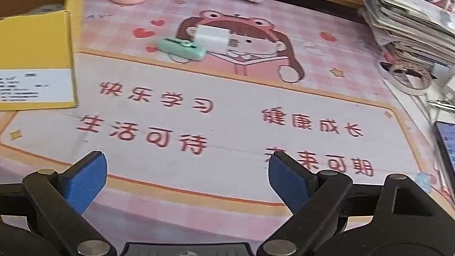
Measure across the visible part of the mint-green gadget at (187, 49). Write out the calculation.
Physical size: about 6.9 cm
Edges: (158, 41), (204, 55)
Size in the image = sqrt((204 - 158)^2 + (55 - 41)^2) = 48 px
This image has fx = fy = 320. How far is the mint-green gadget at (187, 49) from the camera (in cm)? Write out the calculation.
Depth = focal length * physical size / size in the image = 320 * 6.9 / 48 = 46.0 cm
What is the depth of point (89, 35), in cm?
46.6
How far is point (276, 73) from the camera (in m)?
0.44
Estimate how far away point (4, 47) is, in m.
0.27
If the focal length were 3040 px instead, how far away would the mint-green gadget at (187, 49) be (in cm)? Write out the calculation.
Depth = focal length * physical size / size in the image = 3040 * 6.9 / 48 = 437.0 cm
